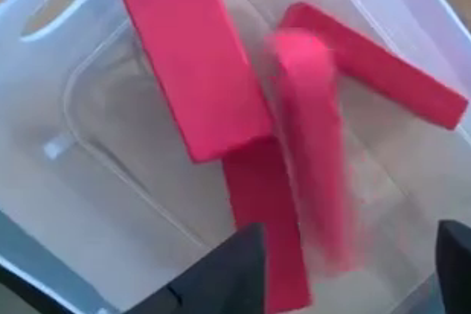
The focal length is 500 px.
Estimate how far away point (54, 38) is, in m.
0.185
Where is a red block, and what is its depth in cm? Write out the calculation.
Pixel: (176, 9)
Edge pixels: (159, 78), (239, 44)
Size in pixels = sqrt((239 - 159)^2 + (78 - 44)^2) = 87 px
True size: about 2.8 cm
Depth = focal length * true size / size in pixels = 500 * 2.8 / 87 = 16.1 cm
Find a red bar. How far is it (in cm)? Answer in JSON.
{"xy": [255, 165], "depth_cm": 18.0}
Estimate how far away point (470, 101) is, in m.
0.226
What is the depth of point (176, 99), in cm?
15.8
